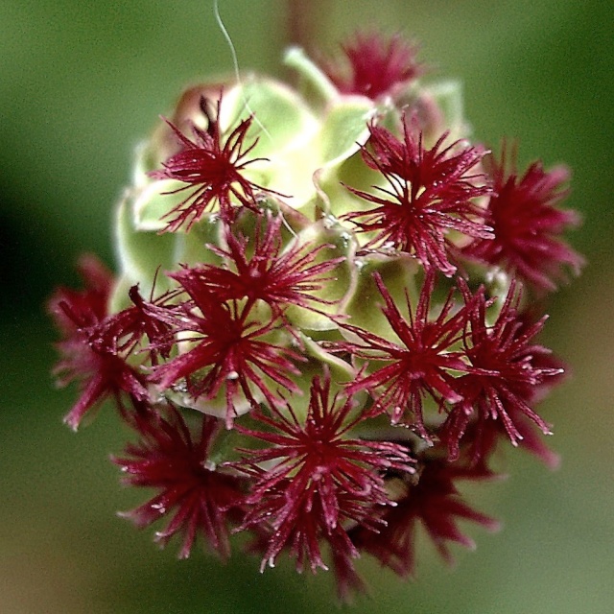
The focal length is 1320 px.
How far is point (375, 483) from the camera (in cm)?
2.9
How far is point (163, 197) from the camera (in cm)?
3.3
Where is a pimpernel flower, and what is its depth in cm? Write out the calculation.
Pixel: (321, 315)
Edge pixels: (225, 556), (413, 50)
Apparent size = sqrt((413 - 225)^2 + (556 - 50)^2) = 540 px
Physical size ≈ 1.2 cm
Distance from the camera = focal length * physical size / apparent size = 1320 * 1.2 / 540 = 2.9 cm
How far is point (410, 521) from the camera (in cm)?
3.4
